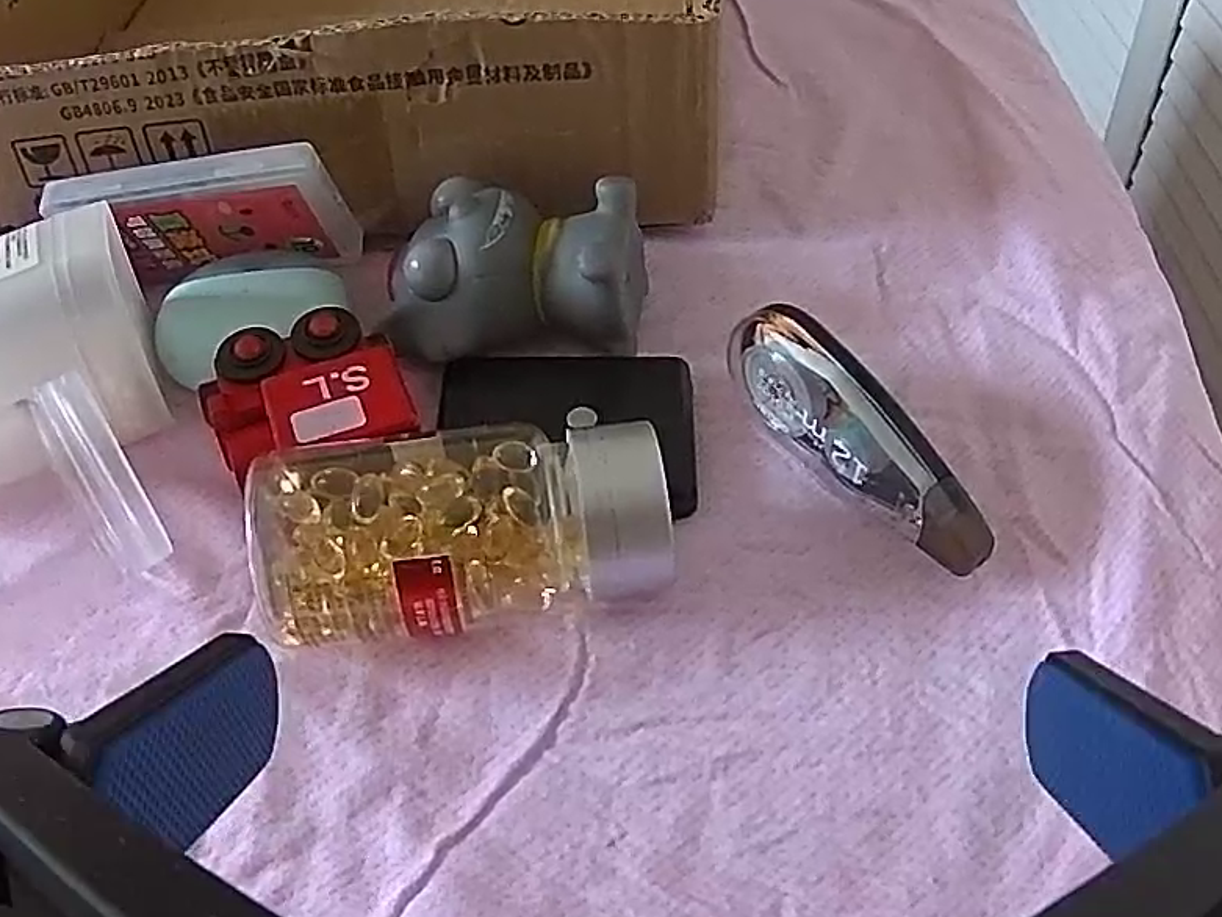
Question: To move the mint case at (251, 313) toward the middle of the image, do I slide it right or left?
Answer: Right.

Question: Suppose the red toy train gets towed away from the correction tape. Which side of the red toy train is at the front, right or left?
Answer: Left.

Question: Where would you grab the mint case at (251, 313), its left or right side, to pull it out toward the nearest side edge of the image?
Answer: Left.

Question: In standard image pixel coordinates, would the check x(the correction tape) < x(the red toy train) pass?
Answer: No.

